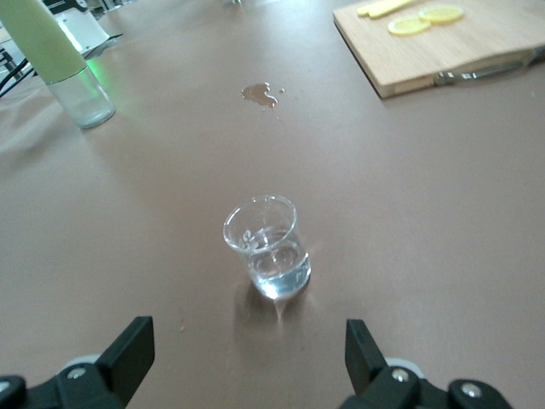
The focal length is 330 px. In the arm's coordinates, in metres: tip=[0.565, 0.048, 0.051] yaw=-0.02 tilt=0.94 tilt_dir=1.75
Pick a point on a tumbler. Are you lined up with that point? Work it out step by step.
Tumbler: at (267, 247)
Spot straight below the gripper: (282, 366)
Gap right in the picture: about 0.000 m
Gap up in the picture: about 0.071 m
Picture right, in the arm's axes = (cos(yaw), sin(yaw)) = (cos(-0.02), sin(-0.02)) = (1.000, -0.020)
Picture up, in the arm's axes = (-sin(yaw), cos(yaw)) = (0.020, 1.000)
Move = gap right * picture right + gap up * picture up = 0.000 * (1.000, -0.020) + 0.071 * (0.020, 1.000) = (0.001, 0.071) m
New position = tip + move = (0.565, 0.048) + (0.001, 0.071) = (0.566, 0.119) m
Distance to move = sqrt(0.001^2 + 0.071^2) = 0.071 m
Lined up (within 0.02 m)? 0.071 >= 0.02, so no
